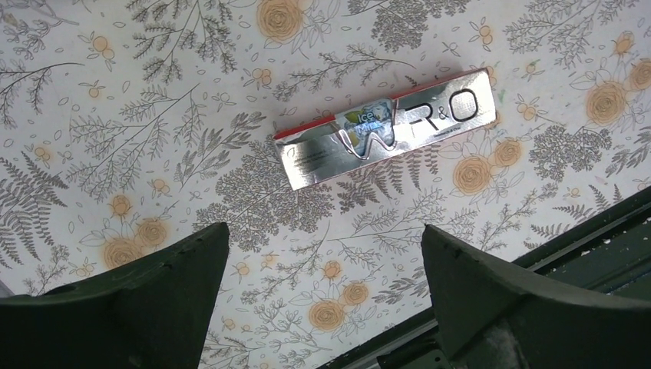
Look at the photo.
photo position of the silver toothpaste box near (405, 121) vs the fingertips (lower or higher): Higher
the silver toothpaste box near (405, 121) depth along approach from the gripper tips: 13.7 cm
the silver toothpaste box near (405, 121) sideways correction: Right by 6.7 cm
